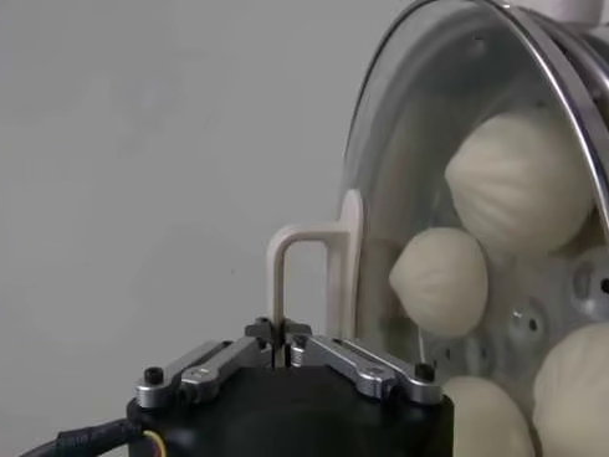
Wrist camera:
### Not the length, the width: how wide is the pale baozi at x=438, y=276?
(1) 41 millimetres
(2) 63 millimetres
(2)

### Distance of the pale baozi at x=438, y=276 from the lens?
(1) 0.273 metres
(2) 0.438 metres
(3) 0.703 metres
(1)

